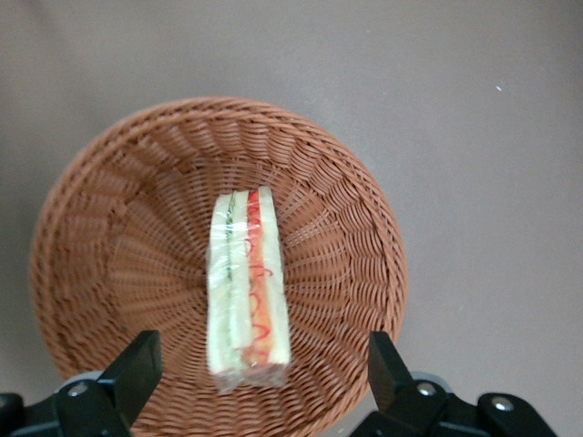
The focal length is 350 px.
> To get the basket located at column 117, row 183 centred in the shot as soon as possible, should the camera turn left or right?
Left.
> In a left-to-right mirrored copy of this picture, which half holds the part of the basket located at column 117, row 183: left or right?
Right.
